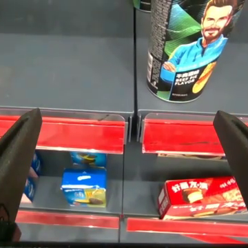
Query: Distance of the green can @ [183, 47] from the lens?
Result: 19.7 cm.
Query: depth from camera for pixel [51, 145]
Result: 25.0 cm.
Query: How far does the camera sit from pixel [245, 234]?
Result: 55.9 cm.
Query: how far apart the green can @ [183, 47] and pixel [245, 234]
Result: 55.1 cm.
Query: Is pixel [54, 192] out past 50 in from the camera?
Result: No.
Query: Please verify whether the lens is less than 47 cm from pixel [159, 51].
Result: Yes.
